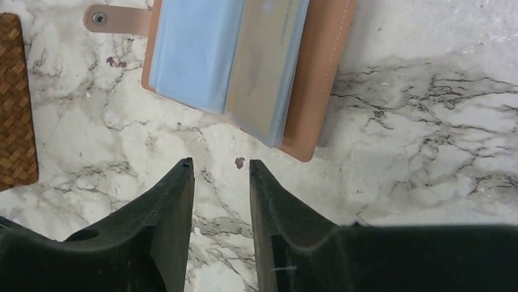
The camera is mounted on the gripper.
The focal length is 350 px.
how far ahead of the gripper tips is the light blue card near x=196, y=38 along its axis
12.6 cm.
how far is the tan card near x=263, y=60 away from the gripper tips
8.4 cm.
Right or left: which way to slide the gripper toward the light blue card near x=196, y=38?
Left.
